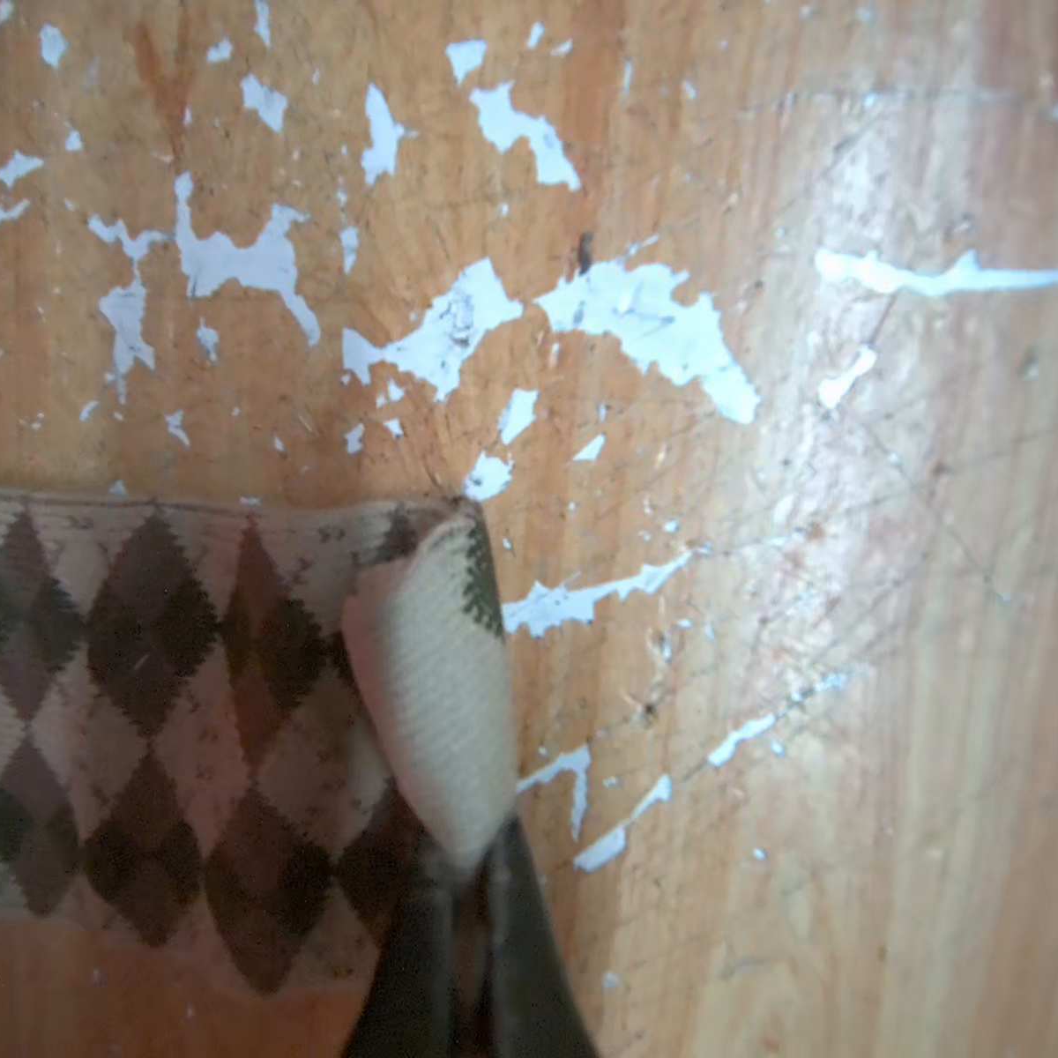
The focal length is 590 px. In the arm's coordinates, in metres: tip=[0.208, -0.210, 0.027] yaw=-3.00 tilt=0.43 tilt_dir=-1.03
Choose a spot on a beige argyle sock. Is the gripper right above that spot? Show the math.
Beige argyle sock: at (59, 686)
Spot straight below the gripper: (470, 796)
Gap right in the picture ≈ -0.082 m
Gap up in the picture ≈ 0.016 m
Picture right, in the arm's axes = (cos(yaw), sin(yaw)) = (cos(-3.00), sin(-3.00)) = (-0.990, -0.141)
Picture up, in the arm's axes = (-sin(yaw), cos(yaw)) = (0.141, -0.990)
Move = gap right · picture right + gap up · picture up = -0.082 · (-0.990, -0.141) + 0.016 · (0.141, -0.990) = (0.083, -0.004) m
Target = tip + move = (0.208, -0.210) + (0.083, -0.004) = (0.291, -0.214) m
Length of the move = √(0.083² + (-0.004)²) = 0.083 m
Lined up (within 0.02 m)? 0.083 ≥ 0.02, so no
